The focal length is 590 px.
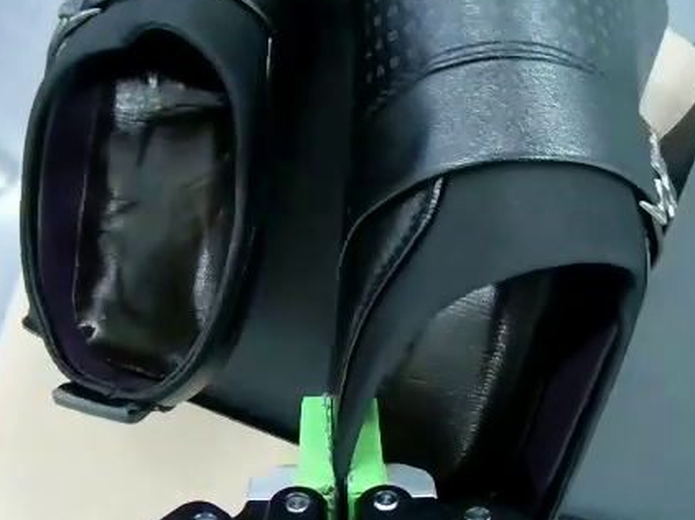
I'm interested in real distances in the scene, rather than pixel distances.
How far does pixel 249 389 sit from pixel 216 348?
76 millimetres

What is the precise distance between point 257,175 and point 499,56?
7.2 centimetres

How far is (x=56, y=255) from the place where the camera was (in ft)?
0.557

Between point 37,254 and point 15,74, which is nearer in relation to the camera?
point 37,254

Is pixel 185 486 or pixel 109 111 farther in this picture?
pixel 185 486

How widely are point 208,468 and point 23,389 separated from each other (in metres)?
0.116

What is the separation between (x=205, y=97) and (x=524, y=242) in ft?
0.434

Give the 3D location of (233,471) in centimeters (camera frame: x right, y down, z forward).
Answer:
(-6.3, 11.6, 30.7)

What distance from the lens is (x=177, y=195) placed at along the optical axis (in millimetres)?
197

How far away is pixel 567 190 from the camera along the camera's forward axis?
102mm

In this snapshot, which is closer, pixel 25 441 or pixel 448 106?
pixel 448 106

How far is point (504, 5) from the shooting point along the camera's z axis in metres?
0.112

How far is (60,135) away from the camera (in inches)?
6.30

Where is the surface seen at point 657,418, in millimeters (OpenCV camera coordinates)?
(154, 76, 258)

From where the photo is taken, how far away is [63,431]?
11.77 inches

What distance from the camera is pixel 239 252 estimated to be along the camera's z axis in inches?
6.29

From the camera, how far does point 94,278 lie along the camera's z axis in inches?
7.50
